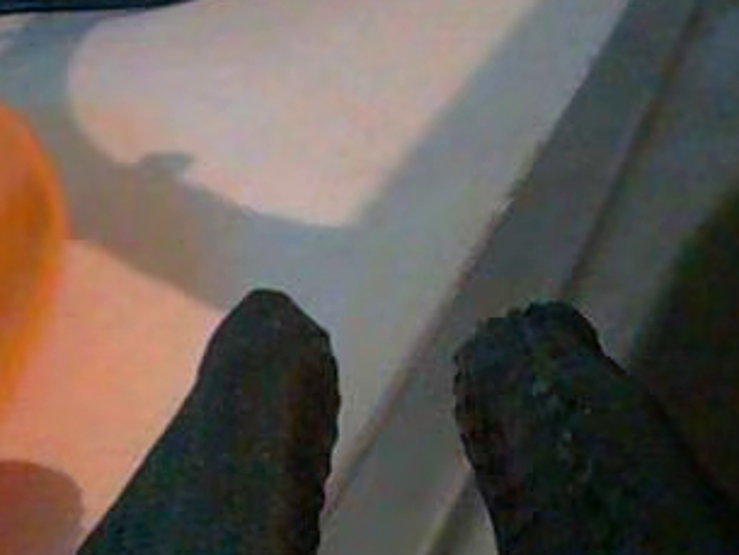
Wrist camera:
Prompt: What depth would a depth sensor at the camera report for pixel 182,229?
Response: 224 mm

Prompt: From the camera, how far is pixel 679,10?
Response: 253 mm

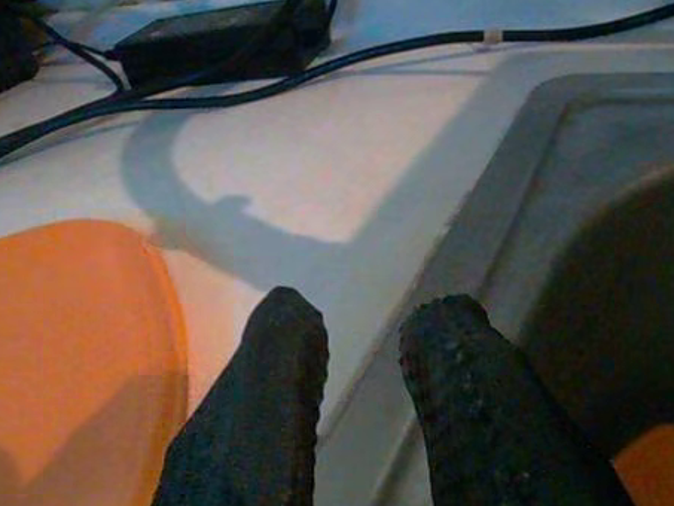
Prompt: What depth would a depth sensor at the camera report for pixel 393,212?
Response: 221 mm

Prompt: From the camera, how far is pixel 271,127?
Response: 309 mm

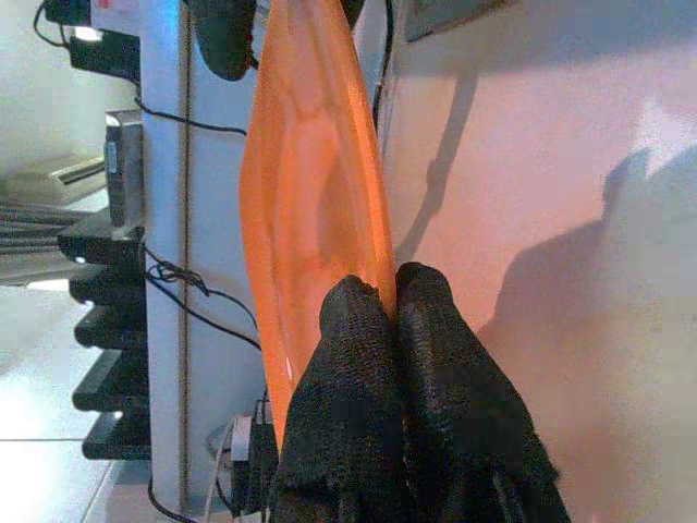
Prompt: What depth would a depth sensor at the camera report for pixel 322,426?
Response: 61 mm

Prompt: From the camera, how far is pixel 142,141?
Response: 432 mm

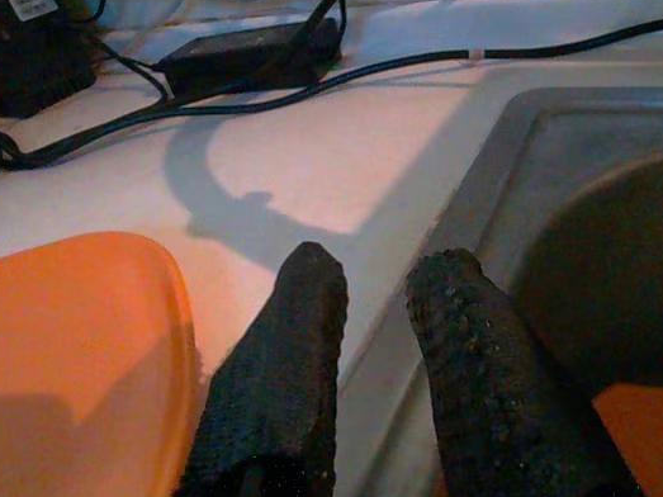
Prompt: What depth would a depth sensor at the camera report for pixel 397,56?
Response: 353 mm

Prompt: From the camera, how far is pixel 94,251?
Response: 212 mm

